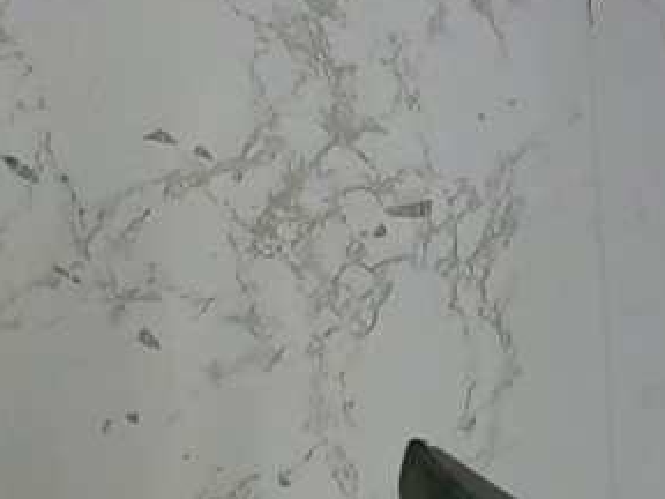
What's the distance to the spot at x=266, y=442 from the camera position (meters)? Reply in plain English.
Somewhere near 0.379 meters.
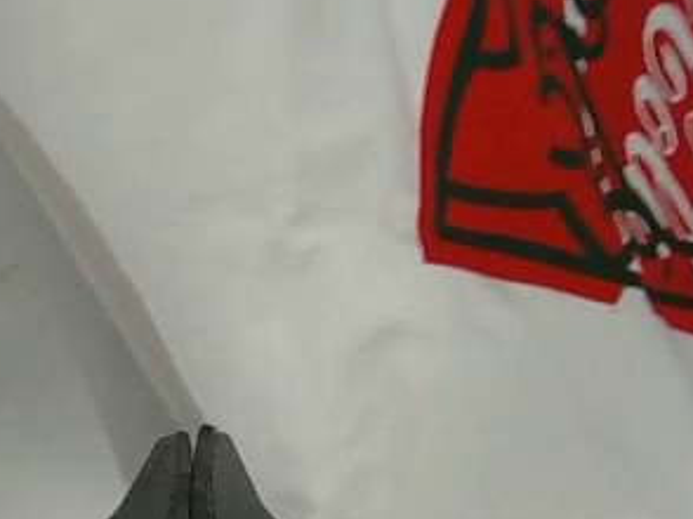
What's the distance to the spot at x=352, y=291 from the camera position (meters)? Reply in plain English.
Somewhere near 0.331 meters.
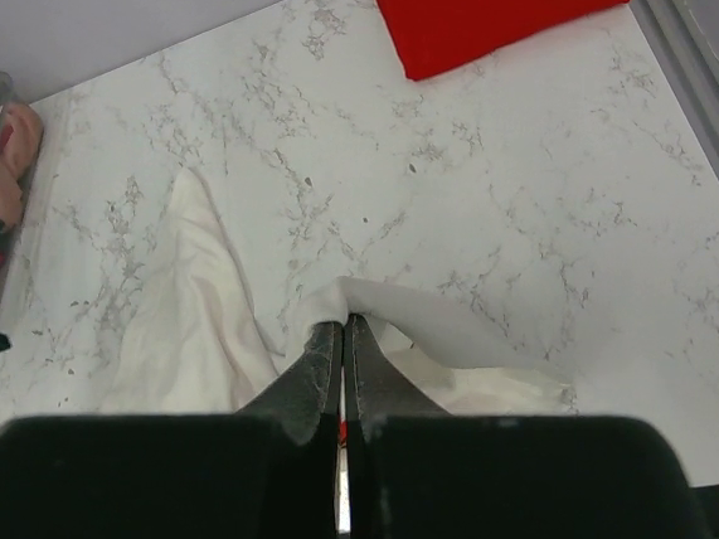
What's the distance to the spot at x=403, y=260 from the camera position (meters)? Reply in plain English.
Somewhere near 0.531 meters.
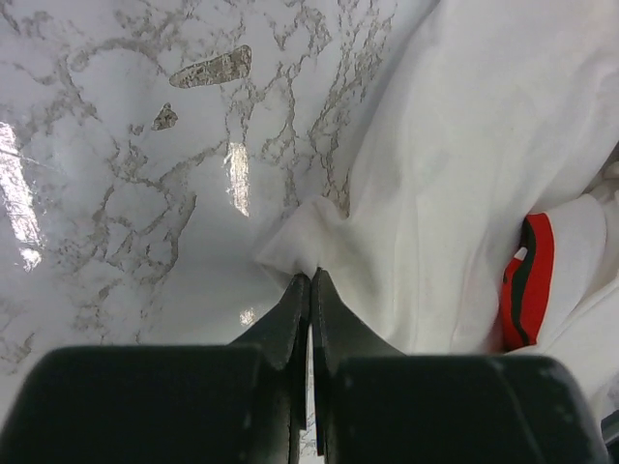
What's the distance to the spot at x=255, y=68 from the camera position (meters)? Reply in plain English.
Somewhere near 0.121 meters.
